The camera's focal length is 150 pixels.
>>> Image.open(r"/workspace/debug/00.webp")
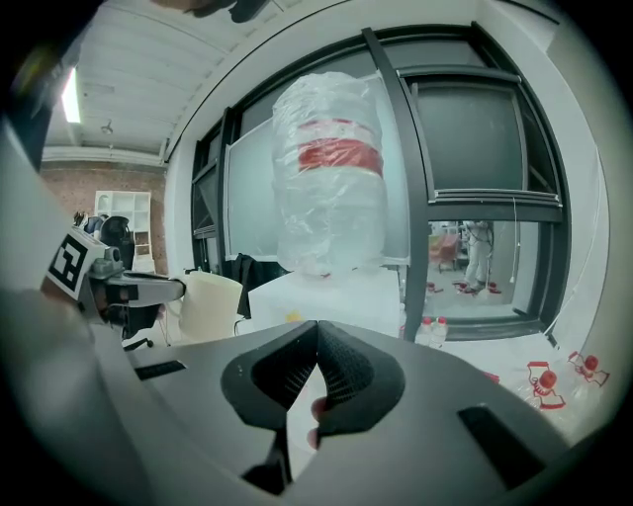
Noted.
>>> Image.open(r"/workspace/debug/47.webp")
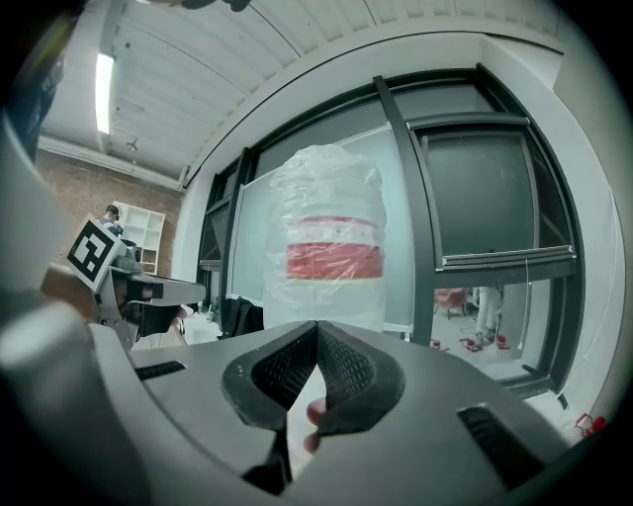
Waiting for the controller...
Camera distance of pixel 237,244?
about 148.6 centimeters
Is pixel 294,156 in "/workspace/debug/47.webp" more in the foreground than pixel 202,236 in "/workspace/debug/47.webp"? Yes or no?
yes
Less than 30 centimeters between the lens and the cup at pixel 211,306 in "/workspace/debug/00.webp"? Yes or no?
yes
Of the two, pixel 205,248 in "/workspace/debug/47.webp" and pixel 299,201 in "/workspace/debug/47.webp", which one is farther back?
pixel 205,248 in "/workspace/debug/47.webp"
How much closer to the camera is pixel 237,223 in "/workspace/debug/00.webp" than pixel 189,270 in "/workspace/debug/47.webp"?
39.2 centimeters
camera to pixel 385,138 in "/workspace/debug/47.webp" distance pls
about 78.9 centimeters
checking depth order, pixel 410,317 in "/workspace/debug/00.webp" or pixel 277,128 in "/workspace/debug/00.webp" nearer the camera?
pixel 277,128 in "/workspace/debug/00.webp"
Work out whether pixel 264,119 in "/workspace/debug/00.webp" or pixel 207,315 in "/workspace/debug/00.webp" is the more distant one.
pixel 264,119 in "/workspace/debug/00.webp"
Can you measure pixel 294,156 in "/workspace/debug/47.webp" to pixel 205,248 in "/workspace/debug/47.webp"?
about 227.5 centimeters
